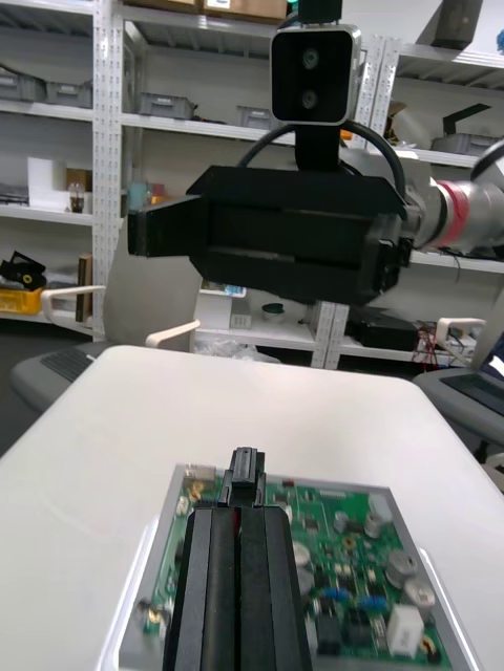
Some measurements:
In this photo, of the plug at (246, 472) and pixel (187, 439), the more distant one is pixel (187, 439).
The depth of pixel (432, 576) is 33.2 cm.
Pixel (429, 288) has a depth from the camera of 300.6 cm.
